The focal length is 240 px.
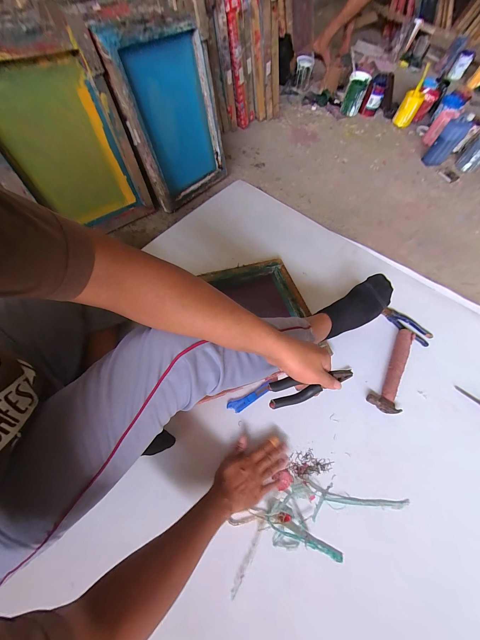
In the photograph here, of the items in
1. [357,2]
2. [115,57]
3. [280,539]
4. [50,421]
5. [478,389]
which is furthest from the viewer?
[357,2]

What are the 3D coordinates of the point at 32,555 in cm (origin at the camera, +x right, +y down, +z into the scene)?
(-28.6, 32.6, 33.1)

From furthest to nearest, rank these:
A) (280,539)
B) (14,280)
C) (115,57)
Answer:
(115,57)
(280,539)
(14,280)

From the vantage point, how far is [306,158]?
1110 millimetres

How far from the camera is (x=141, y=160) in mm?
781

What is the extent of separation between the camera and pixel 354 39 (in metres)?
1.577

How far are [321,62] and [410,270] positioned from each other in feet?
4.857

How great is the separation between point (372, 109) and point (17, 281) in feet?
5.844

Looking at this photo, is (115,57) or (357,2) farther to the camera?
(357,2)

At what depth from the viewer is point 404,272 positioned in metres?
0.826

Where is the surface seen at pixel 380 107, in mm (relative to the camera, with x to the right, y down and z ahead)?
(752, -1140, 1287)

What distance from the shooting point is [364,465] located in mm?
571

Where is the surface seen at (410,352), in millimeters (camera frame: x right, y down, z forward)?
(487, 94, 686)

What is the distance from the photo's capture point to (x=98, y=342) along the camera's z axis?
551mm

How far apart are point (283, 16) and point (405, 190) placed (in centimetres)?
94.3

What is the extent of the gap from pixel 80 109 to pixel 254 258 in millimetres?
634

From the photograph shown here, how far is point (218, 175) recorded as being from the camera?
3.304ft

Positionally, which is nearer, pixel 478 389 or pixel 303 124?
pixel 478 389

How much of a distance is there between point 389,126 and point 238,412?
1.646 metres

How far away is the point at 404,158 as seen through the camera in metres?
1.164

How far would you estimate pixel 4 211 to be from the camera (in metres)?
0.206

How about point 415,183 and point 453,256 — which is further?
point 415,183

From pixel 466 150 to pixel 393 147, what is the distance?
1.065ft
